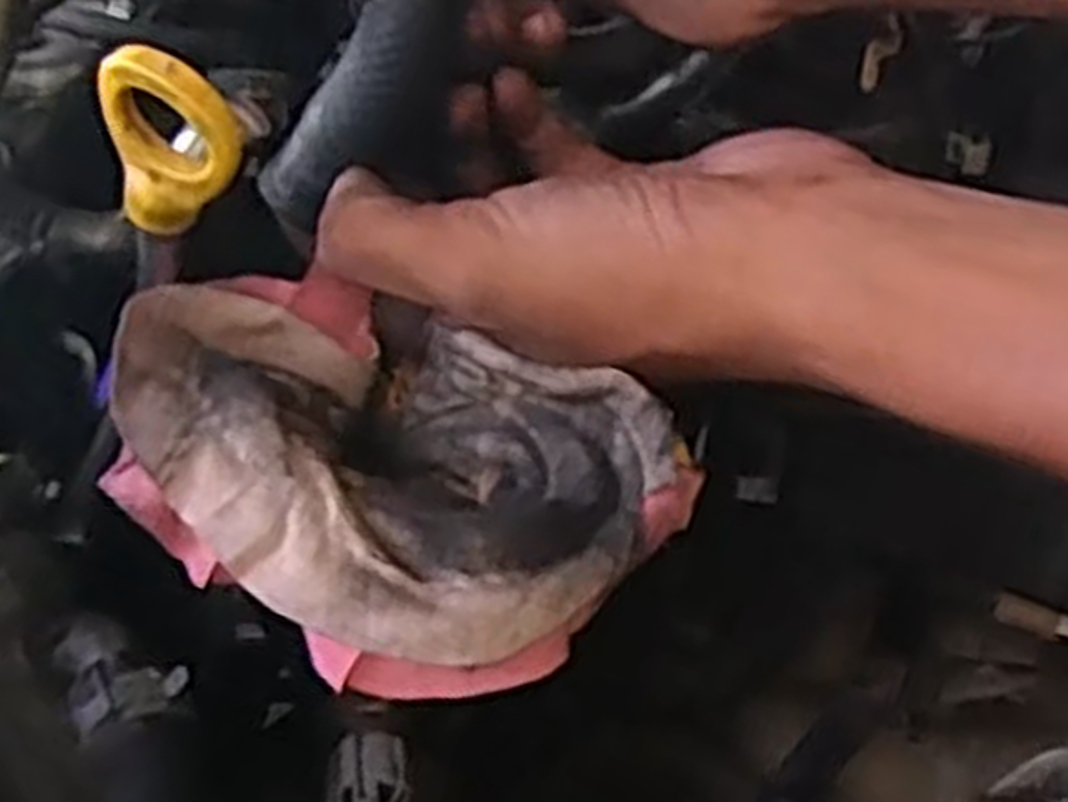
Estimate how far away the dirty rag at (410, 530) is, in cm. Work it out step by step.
Edges: (117, 337), (688, 523)
Actual span ≈ 13.3 cm
Span in the image = √((688 - 117)² + (523 - 337)²) = 601 px
Focal length ≈ 1440 px
Depth = focal length · actual span / span in the image = 1440 · 13.3 / 601 = 31.9 cm
